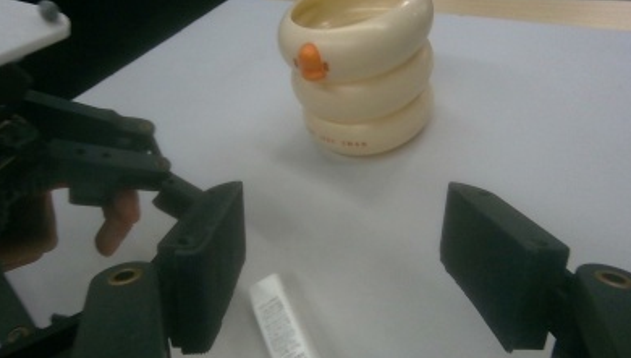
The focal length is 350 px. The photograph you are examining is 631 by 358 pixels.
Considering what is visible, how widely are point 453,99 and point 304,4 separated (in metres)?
0.142

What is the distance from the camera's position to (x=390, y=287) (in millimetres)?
198

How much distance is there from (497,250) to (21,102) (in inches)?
7.20

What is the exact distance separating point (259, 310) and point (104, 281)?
5.48 inches

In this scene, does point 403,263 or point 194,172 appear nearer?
point 403,263

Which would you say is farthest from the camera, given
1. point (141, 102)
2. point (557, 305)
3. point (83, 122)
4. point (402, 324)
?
point (141, 102)

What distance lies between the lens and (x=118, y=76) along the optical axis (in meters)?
0.482

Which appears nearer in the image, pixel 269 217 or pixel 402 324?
pixel 402 324

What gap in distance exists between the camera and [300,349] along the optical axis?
0.544ft

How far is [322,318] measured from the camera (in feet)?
0.642

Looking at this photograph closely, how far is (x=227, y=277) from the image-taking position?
81mm

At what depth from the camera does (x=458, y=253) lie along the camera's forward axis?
9.3cm

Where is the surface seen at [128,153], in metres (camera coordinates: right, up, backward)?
(-0.087, 0.012, -0.163)

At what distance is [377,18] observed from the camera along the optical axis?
0.205 metres

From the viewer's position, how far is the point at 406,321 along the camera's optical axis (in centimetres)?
18.4

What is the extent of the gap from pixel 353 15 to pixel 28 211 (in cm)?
24.0

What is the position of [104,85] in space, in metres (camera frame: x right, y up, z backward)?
(-0.287, 0.128, -0.474)

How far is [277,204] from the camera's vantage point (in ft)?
0.851

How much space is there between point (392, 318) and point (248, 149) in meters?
0.188

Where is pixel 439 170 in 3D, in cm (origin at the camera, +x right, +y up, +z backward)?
(8.6, 0.6, -24.6)

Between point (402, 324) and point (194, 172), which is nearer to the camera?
point (402, 324)

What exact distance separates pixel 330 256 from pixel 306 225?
3.1 centimetres

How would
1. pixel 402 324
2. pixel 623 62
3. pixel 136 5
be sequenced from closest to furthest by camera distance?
pixel 402 324 < pixel 623 62 < pixel 136 5
